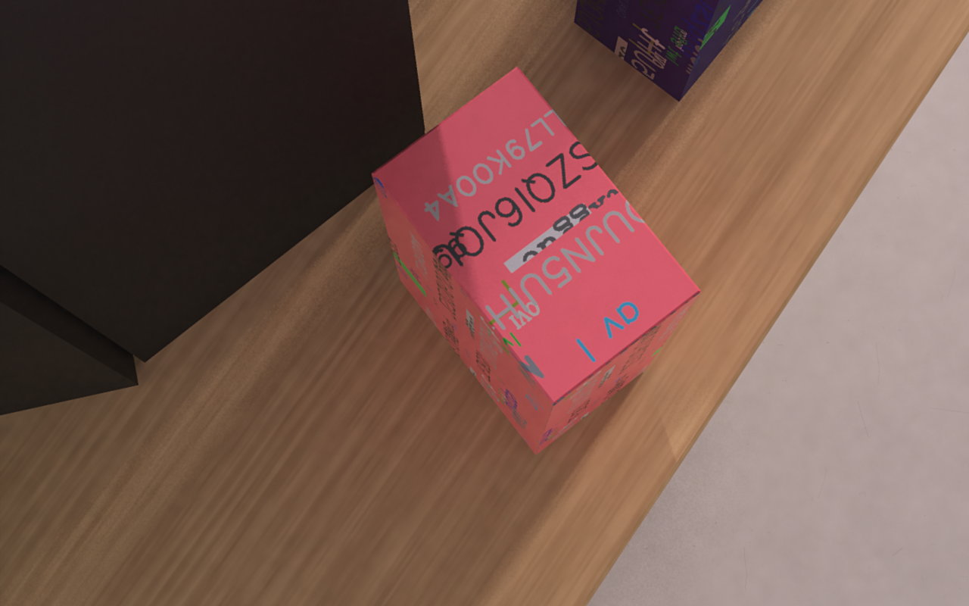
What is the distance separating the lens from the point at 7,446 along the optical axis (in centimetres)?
62.5

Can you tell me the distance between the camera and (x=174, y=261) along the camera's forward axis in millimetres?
551

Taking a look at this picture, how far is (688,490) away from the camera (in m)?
1.52

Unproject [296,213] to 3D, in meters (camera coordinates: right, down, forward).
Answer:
(-0.078, -0.037, 0.605)

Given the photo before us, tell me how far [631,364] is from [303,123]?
5.91 inches

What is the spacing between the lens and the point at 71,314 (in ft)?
1.76

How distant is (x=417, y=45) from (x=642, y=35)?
0.347 feet

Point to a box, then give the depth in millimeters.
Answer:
(529, 259), 469 millimeters

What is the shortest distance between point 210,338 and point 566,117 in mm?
187

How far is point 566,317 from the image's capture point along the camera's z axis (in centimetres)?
46.5

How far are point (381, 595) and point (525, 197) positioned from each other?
21.8 centimetres

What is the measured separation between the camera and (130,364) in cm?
62.0

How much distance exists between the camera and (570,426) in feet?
2.03

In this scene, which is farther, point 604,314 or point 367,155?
point 367,155

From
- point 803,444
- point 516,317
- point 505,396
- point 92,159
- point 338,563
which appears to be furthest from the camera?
point 803,444

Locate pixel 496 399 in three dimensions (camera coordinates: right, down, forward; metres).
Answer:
(0.005, 0.041, 0.612)

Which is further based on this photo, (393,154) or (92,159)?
(393,154)

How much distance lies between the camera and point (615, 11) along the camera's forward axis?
61.9 cm
